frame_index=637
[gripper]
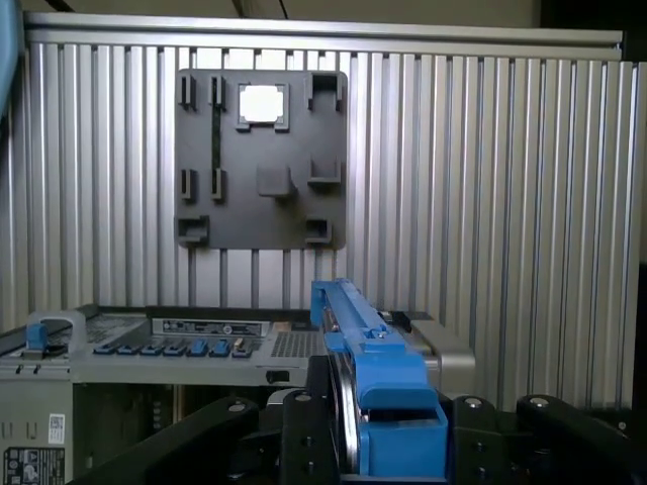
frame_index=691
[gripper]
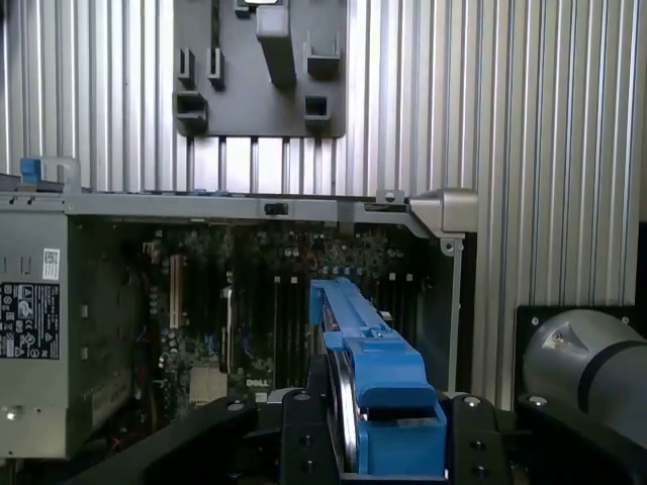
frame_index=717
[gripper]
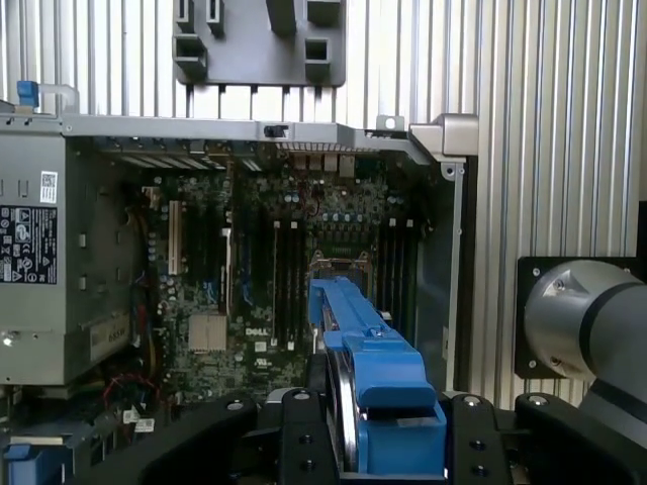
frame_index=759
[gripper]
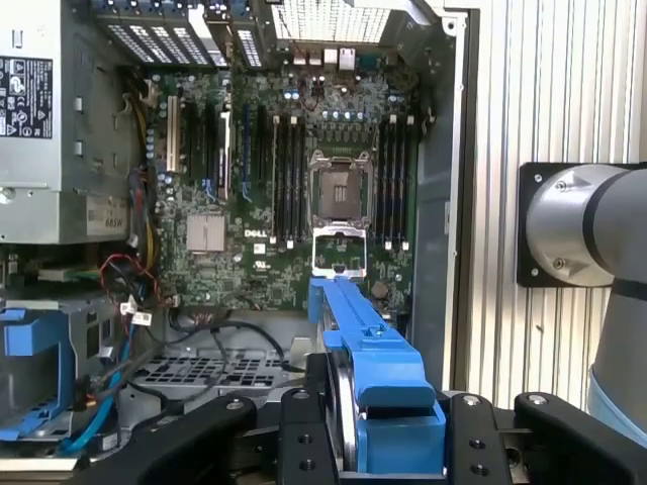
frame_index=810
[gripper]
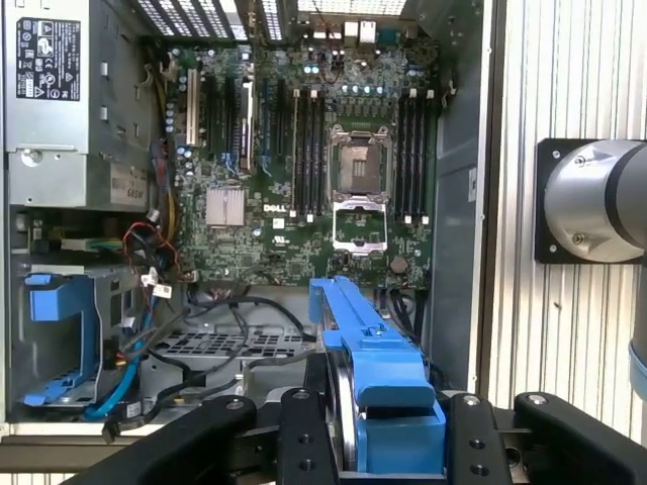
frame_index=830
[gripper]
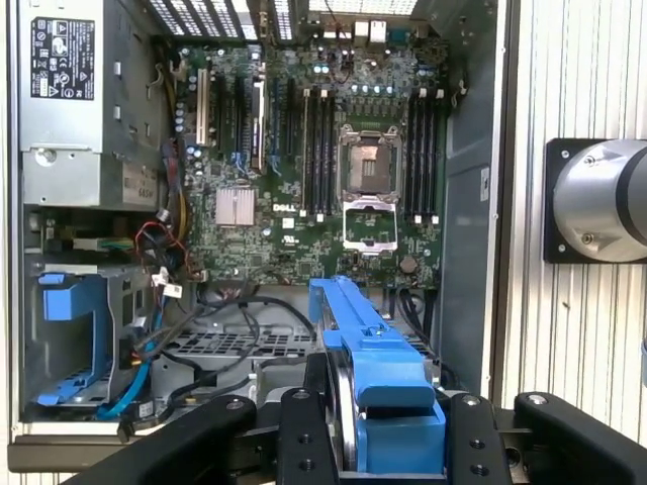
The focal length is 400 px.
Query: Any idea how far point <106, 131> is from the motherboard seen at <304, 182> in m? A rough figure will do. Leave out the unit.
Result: 0.22
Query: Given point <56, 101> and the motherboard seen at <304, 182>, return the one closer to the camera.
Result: point <56, 101>
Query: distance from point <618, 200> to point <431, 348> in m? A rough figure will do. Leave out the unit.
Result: 0.27
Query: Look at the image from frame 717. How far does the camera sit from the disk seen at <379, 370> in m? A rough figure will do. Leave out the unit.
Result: 0.11
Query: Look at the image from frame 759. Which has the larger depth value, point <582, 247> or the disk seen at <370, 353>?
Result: point <582, 247>
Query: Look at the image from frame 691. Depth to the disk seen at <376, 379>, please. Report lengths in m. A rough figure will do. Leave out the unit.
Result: 0.11
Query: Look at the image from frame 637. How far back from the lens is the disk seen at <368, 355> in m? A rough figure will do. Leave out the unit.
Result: 0.13
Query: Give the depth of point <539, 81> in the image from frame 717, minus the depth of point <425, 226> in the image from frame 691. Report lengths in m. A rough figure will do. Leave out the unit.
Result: 0.17
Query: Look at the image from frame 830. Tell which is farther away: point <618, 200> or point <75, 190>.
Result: point <618, 200>
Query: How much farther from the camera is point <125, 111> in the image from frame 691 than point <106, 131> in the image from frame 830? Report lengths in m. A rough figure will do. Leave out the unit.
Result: 0.15
